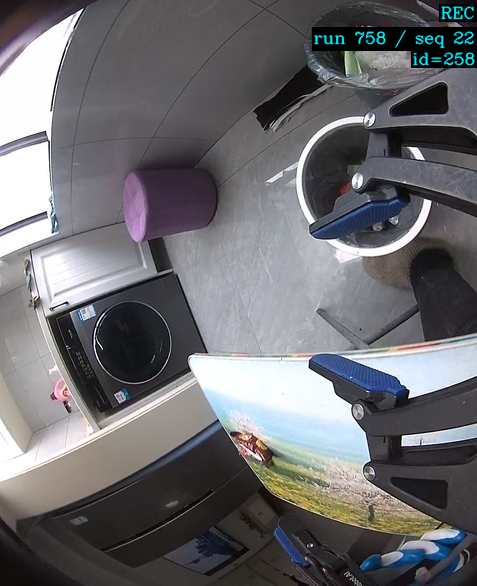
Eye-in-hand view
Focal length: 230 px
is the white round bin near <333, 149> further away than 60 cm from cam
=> no
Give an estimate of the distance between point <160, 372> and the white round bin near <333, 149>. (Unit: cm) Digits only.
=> 135.2
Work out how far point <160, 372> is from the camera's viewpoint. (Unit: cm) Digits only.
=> 121.7
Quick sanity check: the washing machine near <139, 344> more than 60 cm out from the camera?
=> yes
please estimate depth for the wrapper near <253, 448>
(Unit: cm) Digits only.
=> 39.8
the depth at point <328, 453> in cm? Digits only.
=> 28.5
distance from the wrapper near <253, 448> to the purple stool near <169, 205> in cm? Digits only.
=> 83.2
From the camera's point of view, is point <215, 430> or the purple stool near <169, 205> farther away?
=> point <215, 430>
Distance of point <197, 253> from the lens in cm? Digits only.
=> 117.1
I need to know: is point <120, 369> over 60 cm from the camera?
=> yes
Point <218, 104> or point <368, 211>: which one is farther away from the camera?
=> point <218, 104>
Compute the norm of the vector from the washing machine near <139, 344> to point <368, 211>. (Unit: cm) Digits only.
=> 133.3
